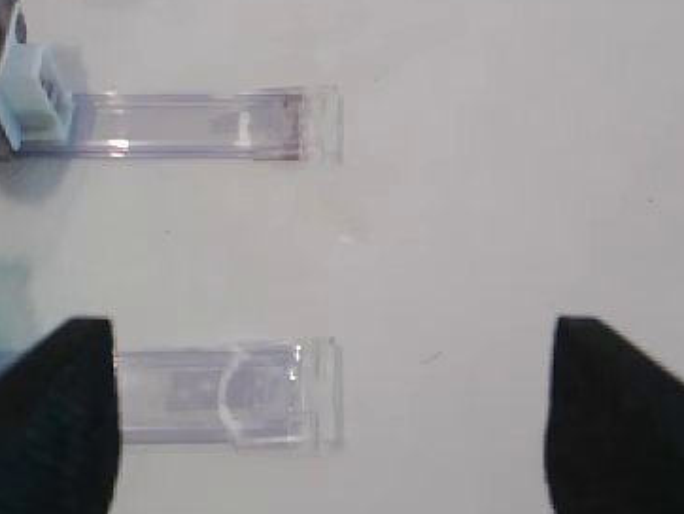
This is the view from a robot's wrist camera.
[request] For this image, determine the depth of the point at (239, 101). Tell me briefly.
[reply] The point at (239, 101) sits 41.5 centimeters from the camera.
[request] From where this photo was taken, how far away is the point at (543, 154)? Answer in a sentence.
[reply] The photo places the point at (543, 154) at a depth of 40.1 centimeters.
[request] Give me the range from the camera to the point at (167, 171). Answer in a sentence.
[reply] By my estimate, the point at (167, 171) is 39.6 centimeters from the camera.
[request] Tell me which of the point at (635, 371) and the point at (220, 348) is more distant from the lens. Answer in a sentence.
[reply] Of the point at (635, 371) and the point at (220, 348), the more remote from the camera is the point at (220, 348).
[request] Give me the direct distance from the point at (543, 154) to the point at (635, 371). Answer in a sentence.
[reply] The 3D distance between the point at (543, 154) and the point at (635, 371) comes to 30.9 centimeters.
